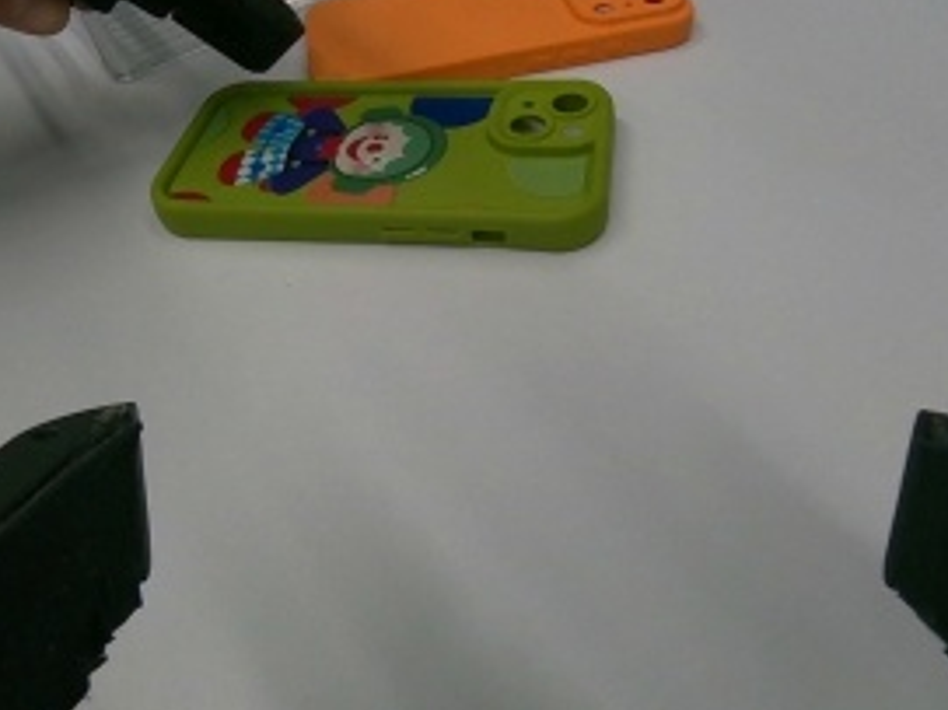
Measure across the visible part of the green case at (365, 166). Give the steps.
Physical size ≈ 15.3 cm
Edge pixels: (162, 166), (610, 166)
Apparent size = 610 − 162 = 448 px
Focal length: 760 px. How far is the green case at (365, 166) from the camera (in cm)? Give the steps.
Distance from the camera = focal length × physical size ÷ apparent size = 760 × 15.3 ÷ 448 = 26.0 cm
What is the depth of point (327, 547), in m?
0.183
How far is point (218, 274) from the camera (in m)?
0.249
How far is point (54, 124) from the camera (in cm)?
32.1
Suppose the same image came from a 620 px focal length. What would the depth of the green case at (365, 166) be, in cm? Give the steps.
Distance from the camera = focal length × physical size ÷ apparent size = 620 × 15.3 ÷ 448 = 21.2 cm
